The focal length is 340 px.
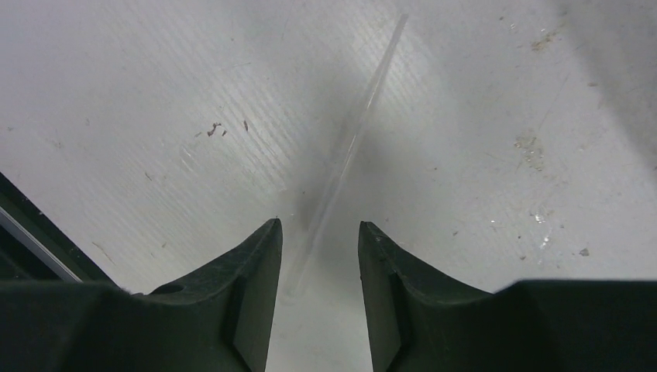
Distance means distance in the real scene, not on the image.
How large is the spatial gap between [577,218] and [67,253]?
0.914ft

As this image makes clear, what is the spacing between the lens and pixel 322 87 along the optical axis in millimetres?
156

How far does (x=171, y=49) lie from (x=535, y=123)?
0.569 ft

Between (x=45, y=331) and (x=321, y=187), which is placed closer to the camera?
(x=45, y=331)

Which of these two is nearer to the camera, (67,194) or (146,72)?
(146,72)

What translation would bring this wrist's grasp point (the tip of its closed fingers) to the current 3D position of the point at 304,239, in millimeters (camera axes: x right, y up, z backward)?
(-8, -10, -30)

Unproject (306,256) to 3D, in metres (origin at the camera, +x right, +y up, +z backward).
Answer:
(-0.011, -0.039, -0.182)

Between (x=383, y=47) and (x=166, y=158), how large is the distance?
119mm

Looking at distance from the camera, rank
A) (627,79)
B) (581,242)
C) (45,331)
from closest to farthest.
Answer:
1. (45,331)
2. (627,79)
3. (581,242)

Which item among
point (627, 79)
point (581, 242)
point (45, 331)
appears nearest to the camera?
point (45, 331)

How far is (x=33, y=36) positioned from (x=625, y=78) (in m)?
0.272

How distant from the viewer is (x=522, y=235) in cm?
17.3

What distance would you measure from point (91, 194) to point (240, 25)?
119mm

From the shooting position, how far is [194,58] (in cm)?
15.5

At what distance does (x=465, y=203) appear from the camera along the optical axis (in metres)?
0.170

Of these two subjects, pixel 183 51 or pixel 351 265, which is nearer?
pixel 183 51

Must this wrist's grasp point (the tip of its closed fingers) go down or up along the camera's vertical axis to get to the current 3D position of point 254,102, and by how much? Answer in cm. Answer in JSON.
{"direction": "up", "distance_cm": 5.8}

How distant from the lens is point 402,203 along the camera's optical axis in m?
0.171

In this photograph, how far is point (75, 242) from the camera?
0.186 m

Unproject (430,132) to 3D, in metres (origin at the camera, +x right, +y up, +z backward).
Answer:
(0.050, 0.025, -0.160)

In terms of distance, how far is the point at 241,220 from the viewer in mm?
178

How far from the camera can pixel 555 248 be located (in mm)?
175

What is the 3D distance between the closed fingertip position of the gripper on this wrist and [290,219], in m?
0.031

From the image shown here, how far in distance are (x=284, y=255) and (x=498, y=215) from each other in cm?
11.3

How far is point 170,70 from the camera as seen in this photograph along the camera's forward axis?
0.515ft

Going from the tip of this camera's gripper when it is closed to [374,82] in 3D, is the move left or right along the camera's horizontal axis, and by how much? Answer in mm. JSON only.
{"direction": "right", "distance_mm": 25}

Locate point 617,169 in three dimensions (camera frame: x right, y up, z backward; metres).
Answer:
(0.141, 0.008, -0.161)
